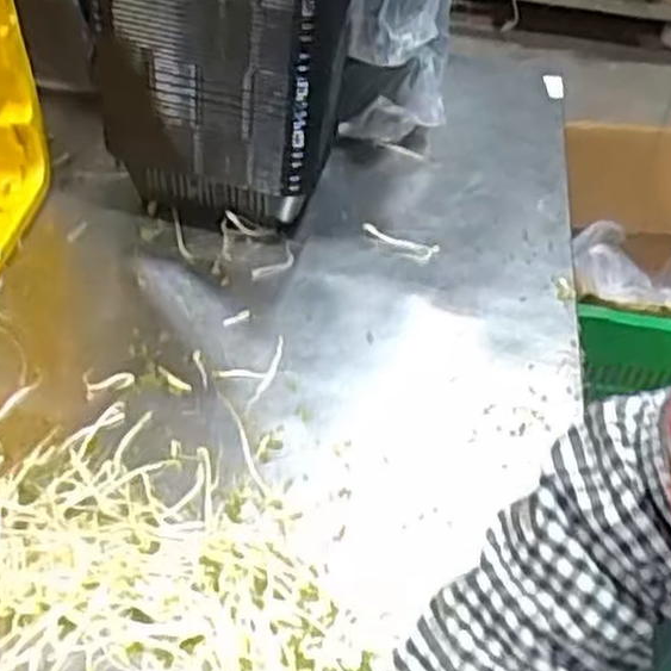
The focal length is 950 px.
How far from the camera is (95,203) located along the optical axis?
90.1 centimetres

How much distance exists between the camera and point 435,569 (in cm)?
64.6

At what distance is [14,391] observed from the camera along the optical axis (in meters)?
0.723

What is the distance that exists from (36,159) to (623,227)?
3.859ft

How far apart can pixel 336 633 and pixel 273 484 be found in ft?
0.395

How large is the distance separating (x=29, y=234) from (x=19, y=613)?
365mm

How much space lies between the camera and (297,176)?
31.62 inches

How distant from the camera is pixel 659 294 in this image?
5.851 feet

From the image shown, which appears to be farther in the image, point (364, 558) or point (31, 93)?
point (31, 93)

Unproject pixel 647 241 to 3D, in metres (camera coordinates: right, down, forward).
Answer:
(0.579, -0.175, 1.758)

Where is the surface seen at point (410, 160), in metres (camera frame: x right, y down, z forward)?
(0.077, -0.180, 0.980)

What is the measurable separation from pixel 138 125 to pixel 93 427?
0.878 feet

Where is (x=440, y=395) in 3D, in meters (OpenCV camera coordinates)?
(0.082, 0.047, 0.748)

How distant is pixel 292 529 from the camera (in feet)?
2.146

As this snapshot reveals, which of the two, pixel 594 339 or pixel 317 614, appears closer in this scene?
pixel 317 614

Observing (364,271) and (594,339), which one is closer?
(364,271)

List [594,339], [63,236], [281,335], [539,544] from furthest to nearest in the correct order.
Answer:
[594,339]
[63,236]
[281,335]
[539,544]

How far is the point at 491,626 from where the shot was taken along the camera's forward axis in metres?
0.382

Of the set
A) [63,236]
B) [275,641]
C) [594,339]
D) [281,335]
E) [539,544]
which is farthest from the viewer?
[594,339]

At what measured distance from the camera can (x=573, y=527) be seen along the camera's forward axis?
1.241ft

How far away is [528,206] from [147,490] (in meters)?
0.495

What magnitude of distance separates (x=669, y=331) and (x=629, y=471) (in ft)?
2.808

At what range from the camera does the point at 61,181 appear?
0.891 metres
